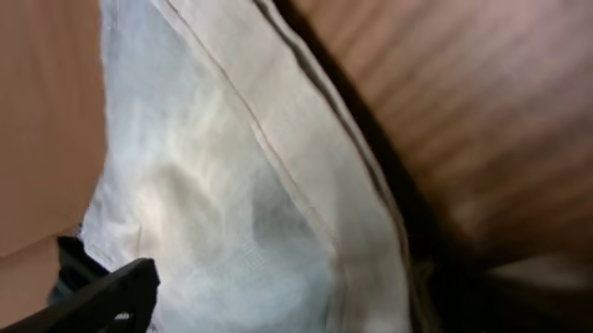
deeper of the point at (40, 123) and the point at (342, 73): the point at (40, 123)
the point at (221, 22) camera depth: 116 millimeters
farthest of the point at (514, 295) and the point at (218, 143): the point at (218, 143)
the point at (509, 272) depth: 81 millimeters
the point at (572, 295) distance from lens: 73 millimeters
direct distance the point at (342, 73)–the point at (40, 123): 657 millimeters
